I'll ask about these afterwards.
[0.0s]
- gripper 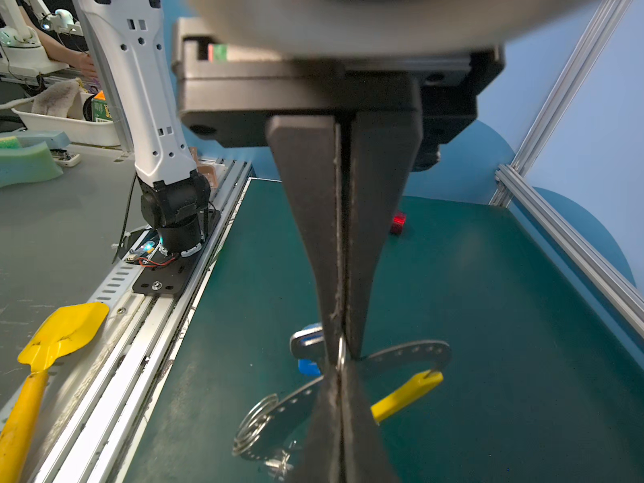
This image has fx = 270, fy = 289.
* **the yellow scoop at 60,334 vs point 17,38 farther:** point 17,38
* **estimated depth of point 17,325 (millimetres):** 380
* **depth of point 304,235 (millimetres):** 88
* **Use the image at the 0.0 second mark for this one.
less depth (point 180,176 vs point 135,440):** point 135,440
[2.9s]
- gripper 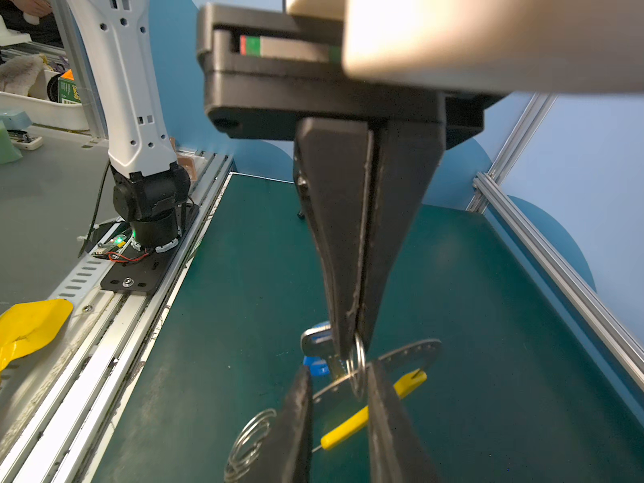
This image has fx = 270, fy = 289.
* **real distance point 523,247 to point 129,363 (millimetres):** 790
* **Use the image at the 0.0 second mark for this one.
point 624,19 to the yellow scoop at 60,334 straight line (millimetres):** 1058
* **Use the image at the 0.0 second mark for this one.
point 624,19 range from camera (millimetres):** 482
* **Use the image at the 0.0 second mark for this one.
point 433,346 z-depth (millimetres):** 115
